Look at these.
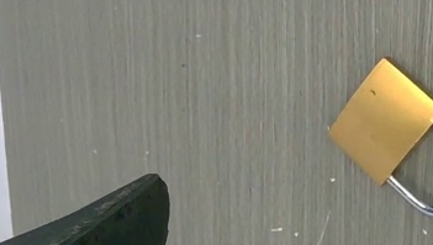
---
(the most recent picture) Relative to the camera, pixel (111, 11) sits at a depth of 0.494 m.
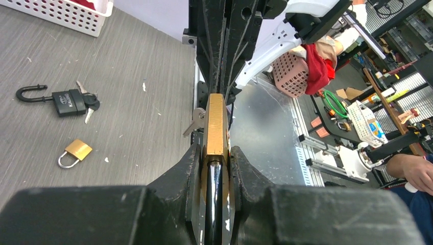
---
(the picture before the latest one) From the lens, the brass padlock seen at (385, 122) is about 0.313 m away.
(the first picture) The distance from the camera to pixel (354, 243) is 0.360 m.
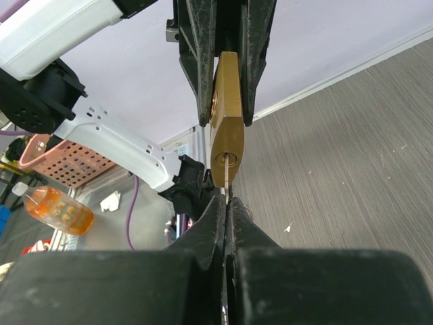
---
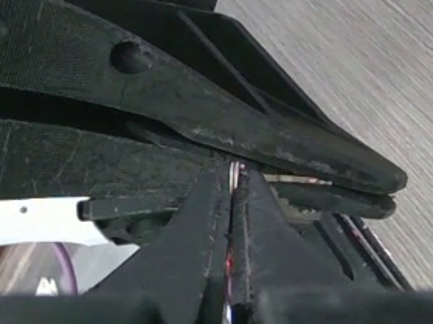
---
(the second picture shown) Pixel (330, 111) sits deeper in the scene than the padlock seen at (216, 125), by 1.204 m.
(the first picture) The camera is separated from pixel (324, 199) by 0.372 m.
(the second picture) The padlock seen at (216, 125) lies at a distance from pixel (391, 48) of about 5.368 m.
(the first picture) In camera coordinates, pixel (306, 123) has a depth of 0.372 m.
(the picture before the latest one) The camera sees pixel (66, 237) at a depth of 0.860 m.
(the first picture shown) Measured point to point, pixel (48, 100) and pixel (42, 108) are 0.015 m apart.
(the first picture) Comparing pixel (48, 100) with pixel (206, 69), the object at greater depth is pixel (48, 100).
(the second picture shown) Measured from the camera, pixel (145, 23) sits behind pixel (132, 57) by 0.112 m.
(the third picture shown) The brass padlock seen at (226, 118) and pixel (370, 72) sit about 0.621 m from each other.
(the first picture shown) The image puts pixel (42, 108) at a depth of 0.588 m.
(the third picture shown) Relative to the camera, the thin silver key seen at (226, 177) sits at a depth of 0.173 m.
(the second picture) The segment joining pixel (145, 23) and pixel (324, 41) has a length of 0.762 m.
